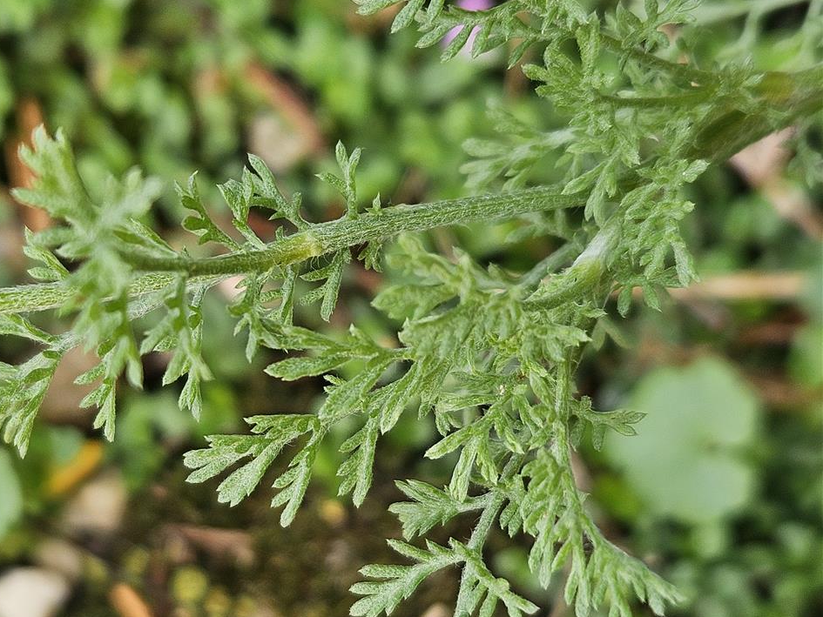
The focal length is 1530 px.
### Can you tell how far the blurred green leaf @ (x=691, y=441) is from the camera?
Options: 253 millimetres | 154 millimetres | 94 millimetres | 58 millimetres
253 millimetres

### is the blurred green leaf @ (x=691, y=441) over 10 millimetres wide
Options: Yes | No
Yes

